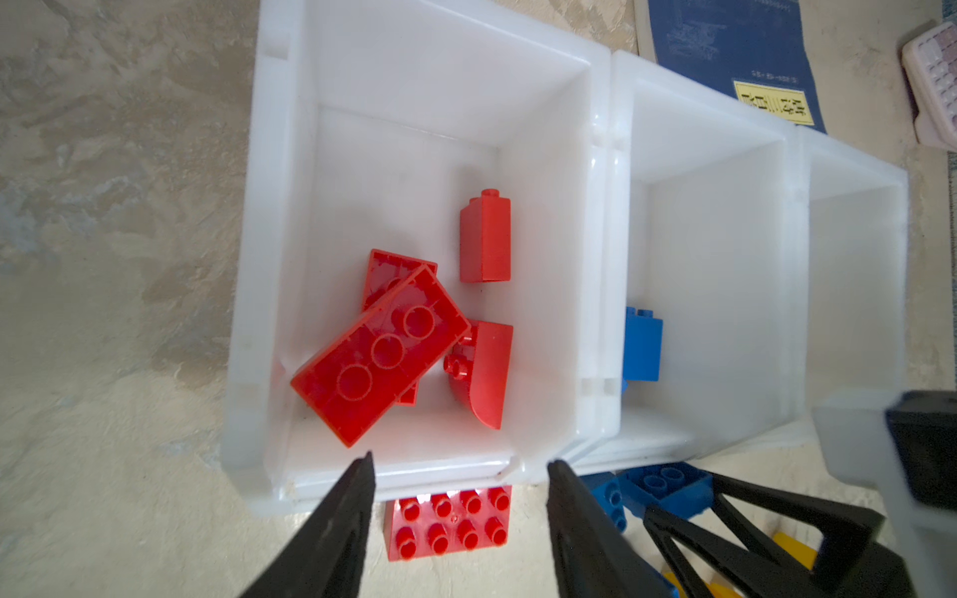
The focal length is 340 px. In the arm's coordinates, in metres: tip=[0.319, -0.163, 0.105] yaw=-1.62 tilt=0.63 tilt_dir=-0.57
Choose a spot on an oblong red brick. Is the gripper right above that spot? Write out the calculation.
Oblong red brick: pixel (448, 523)
Where the gripper would land: (400, 403)
Offset right in the picture ~ 0.022 m
Offset up in the picture ~ -0.053 m
Picture right, in the arm's axes = (cos(yaw), sin(yaw)) = (cos(-1.62), sin(-1.62)) = (-0.049, -0.999)
Picture up, in the arm's axes = (-sin(yaw), cos(yaw)) = (0.999, -0.049)
Move = offset right * picture right + offset up * picture up = 0.022 * (-0.049, -0.999) + (-0.053) * (0.999, -0.049) = (-0.054, -0.019) m
Goal = tip + move = (0.319, -0.163) + (-0.054, -0.019) = (0.265, -0.182) m
Length of the move = sqrt((-0.054)**2 + (-0.019)**2) = 0.057 m
Lined up (within 0.02 m)? 0.057 >= 0.02, so no
